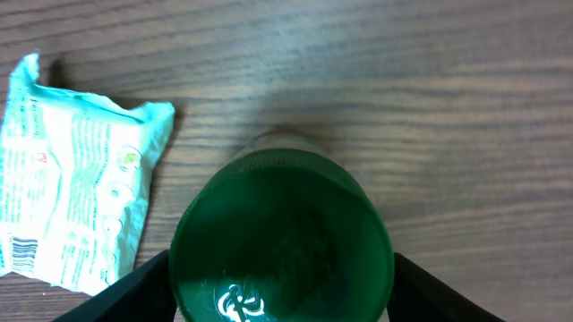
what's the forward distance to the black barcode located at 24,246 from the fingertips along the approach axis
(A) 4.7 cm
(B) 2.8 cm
(A)

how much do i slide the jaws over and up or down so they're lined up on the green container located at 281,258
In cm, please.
Left 0.0 cm; up 1.5 cm.

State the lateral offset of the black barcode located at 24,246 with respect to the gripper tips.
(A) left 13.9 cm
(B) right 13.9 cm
(A)

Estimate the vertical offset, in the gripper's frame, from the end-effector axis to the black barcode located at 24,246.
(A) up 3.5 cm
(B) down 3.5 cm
(B)

